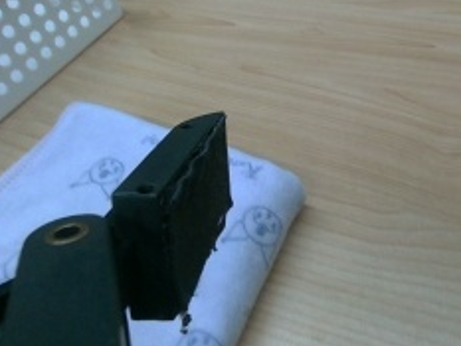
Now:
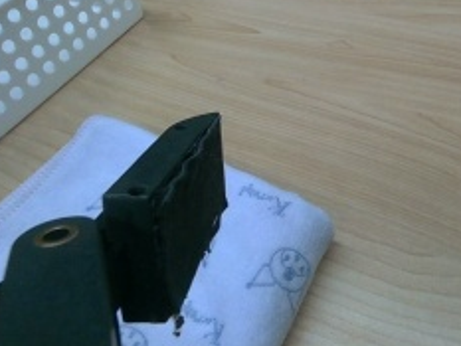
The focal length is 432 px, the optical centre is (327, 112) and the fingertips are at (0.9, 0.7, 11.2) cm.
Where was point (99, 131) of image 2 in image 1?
[81, 115]
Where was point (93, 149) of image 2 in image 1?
[75, 132]
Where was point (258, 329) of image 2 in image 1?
[233, 278]
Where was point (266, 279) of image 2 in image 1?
[239, 234]
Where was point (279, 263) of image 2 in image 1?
[252, 220]
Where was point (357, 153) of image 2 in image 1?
[327, 126]
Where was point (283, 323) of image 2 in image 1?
[258, 274]
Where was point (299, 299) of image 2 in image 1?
[272, 254]
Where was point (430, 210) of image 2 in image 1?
[396, 173]
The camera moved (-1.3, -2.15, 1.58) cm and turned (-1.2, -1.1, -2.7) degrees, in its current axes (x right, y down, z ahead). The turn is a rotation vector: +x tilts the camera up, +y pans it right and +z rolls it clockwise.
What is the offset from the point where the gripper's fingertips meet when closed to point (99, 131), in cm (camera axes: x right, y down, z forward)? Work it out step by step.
Same point in image 1: (81, 115)
Lens distortion: small
Without the rotation = (81, 115) rotated by (1.2, 1.1, 2.7) degrees = (92, 95)
Shift in y = 95 - 131 = -36 px
Pixels from centre = 95 - 112 = -17 px
Depth = (focal length · move down - pixels from centre · move ahead) / shift = (432 · (-2.15) - (-17) · 1.58) / (-36) = (-928.8 - (-26.86)) / (-36) = -901.94 / (-36) = 25.1 cm
Right of the camera = (x - centre x) · depth / focal length = (99 - 327) · 25.1 / 432 = -13.2 cm
Down from the camera = (y - centre y) · depth / focal length = (131 - 112) · 25.1 / 432 = 1.1 cm
Offset = (right, down, depth) - fingertips = (-13.2, 1.1, 25.1) - (0.9, 0.7, 11.2) = (-14.1, 0.4, 13.9) cm
If I closed now, would that point be between the fingertips? no
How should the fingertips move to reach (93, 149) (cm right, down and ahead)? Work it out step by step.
Same point in image 1: (75, 132)
Lens distortion: small
Without the rotation = (75, 132) rotated by (1.2, 1.1, 2.7) degrees = (86, 111)
Shift in y = 111 - 149 = -38 px
Pixels from centre = 111 - 112 = -1 px
Depth = (focal length · move down - pixels from centre · move ahead) / shift = (432 · (-2.15) - (-1) · 1.58) / (-38) = (-928.8 - (-1.58)) / (-38) = -927.22 / (-38) = 24.4 cm
Right of the camera = (x - centre x) · depth / focal length = (93 - 327) · 24.4 / 432 = -13.2 cm
Down from the camera = (y - centre y) · depth / focal length = (149 - 112) · 24.4 / 432 = 2.1 cm
Offset = (right, down, depth) - fingertips = (-13.2, 2.1, 24.4) - (0.9, 0.7, 11.2) = (-14.1, 1.4, 13.2) cm
If I closed now, would that point be between the fingertips? no
